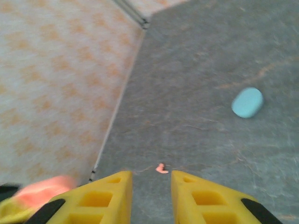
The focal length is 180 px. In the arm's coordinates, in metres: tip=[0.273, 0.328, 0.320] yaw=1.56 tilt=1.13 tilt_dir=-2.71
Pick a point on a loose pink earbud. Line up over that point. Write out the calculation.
Loose pink earbud: pixel (161, 168)
Where the gripper would land: (278, 199)
Gap right in the picture ≈ -0.226 m
Gap up in the picture ≈ 0.076 m
Picture right, in the arm's axes = (cos(yaw), sin(yaw)) = (cos(1.56), sin(1.56)) = (0.011, 1.000)
Picture up, in the arm's axes = (-sin(yaw), cos(yaw)) = (-1.000, 0.011)
Move = gap right * picture right + gap up * picture up = -0.226 * (0.011, 1.000) + 0.076 * (-1.000, 0.011) = (-0.078, -0.225) m
Goal = tip + move = (0.273, 0.328) + (-0.078, -0.225) = (0.195, 0.103) m
Distance to move = sqrt((-0.078)^2 + (-0.225)^2) = 0.238 m
Already lined up (within 0.02 m)? 0.238 >= 0.02, so no
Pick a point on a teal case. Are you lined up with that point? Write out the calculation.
Teal case: pixel (248, 102)
Where the gripper would land: (278, 199)
Gap right in the picture ≈ 0.003 m
Gap up in the picture ≈ 0.163 m
Picture right, in the arm's axes = (cos(yaw), sin(yaw)) = (cos(1.56), sin(1.56)) = (0.011, 1.000)
Picture up, in the arm's axes = (-sin(yaw), cos(yaw)) = (-1.000, 0.011)
Move = gap right * picture right + gap up * picture up = 0.003 * (0.011, 1.000) + 0.163 * (-1.000, 0.011) = (-0.163, 0.005) m
Goal = tip + move = (0.273, 0.328) + (-0.163, 0.005) = (0.110, 0.333) m
Distance to move = sqrt((-0.163)^2 + 0.005^2) = 0.163 m
Lined up (within 0.02 m)? 0.163 >= 0.02, so no
